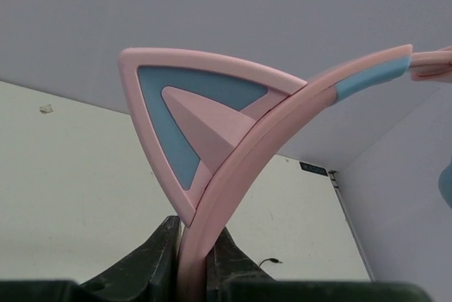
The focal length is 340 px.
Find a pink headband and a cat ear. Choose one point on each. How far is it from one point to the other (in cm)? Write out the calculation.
Pink headband: pixel (223, 192), depth ≈ 9.9 cm
Cat ear: pixel (188, 115), depth ≈ 9.7 cm
Gap across the image ≈ 2.4 cm
Depth gap = 9.9 − 9.7 = 0.2 cm
Total distance = √(gap across the image² + depth gap²) = √(2.4² + 0.2²) = 2.4 cm
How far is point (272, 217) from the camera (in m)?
0.853
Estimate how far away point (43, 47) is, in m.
0.672
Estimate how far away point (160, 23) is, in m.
0.658
